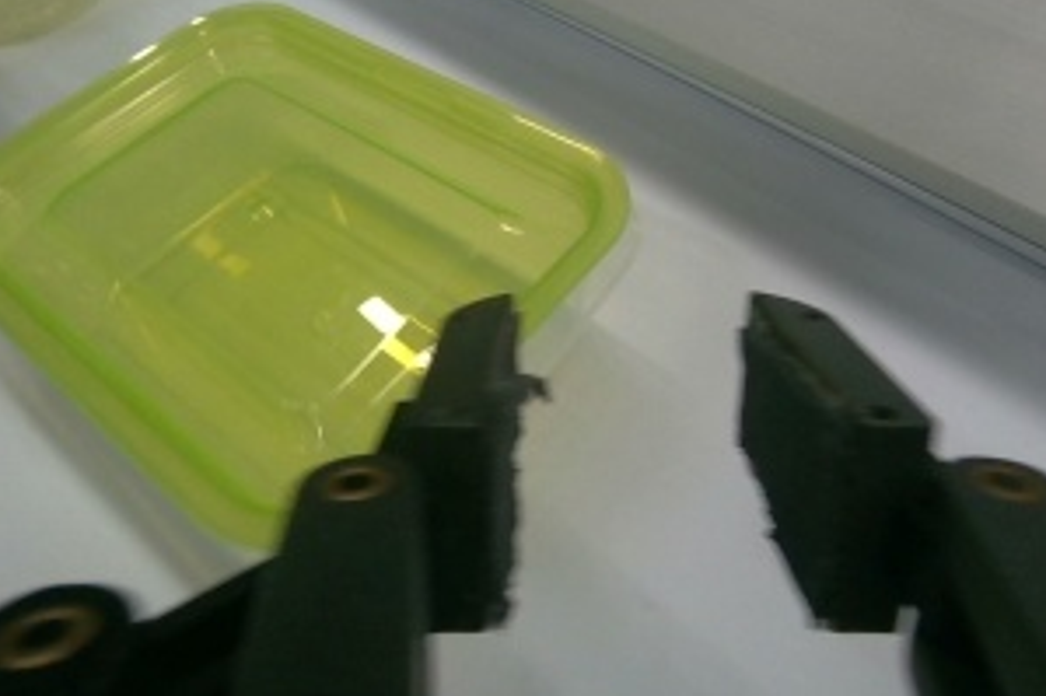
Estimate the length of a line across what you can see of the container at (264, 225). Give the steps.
True span ≈ 11.3 cm
Edge pixels: (60, 387), (509, 108)
Span in the image = √((509 − 60)² + (387 − 108)²) = 529 px
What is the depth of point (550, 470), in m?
0.184
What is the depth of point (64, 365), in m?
0.151
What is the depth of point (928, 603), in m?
0.070
